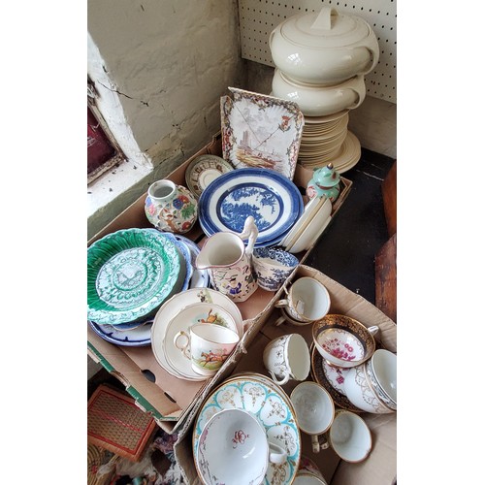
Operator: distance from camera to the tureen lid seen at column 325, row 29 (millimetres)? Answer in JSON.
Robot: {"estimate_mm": 959}
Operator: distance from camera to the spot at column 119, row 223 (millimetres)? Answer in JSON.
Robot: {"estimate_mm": 1043}
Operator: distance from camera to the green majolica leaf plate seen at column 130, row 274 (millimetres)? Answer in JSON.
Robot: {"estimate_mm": 977}
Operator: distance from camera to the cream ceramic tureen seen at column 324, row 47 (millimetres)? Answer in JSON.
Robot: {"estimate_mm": 929}
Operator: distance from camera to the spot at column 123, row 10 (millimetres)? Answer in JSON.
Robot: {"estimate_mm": 903}
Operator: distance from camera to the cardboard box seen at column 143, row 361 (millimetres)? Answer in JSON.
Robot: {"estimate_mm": 916}
